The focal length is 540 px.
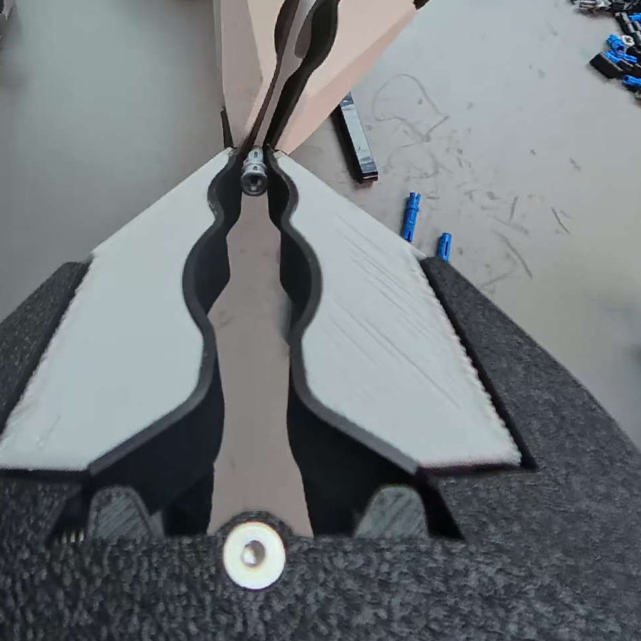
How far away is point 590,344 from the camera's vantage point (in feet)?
0.87

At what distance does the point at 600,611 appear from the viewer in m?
0.06

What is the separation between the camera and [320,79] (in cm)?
14.2

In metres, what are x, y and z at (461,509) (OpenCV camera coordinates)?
(0.015, 0.019, 0.067)

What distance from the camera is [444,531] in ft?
0.22

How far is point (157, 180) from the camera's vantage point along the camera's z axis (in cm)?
22.4

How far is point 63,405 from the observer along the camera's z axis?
7.1cm

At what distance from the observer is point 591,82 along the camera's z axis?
11.80 inches

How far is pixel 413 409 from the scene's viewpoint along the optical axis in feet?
0.25

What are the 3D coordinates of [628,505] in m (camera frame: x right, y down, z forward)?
(0.033, 0.019, 0.070)

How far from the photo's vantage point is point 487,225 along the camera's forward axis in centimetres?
26.3
